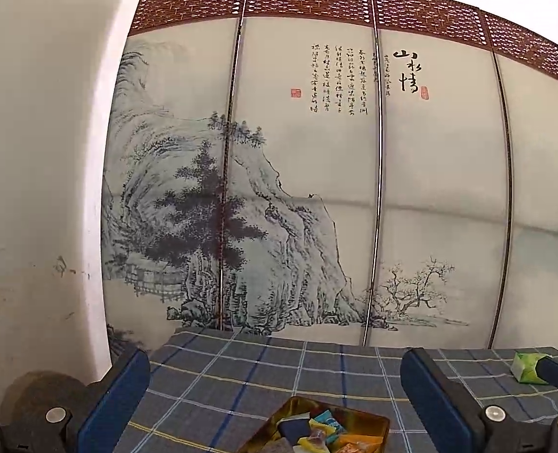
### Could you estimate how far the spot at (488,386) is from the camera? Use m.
Maybe 0.505 metres.

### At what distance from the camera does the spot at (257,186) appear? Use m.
Looks like 0.935 metres.

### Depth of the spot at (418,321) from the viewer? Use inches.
The depth is 34.8 inches.

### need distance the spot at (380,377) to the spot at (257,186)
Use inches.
approx 25.7 inches

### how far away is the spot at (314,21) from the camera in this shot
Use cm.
The spot at (314,21) sits about 91.5 centimetres away.

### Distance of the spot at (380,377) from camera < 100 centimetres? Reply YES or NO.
YES.

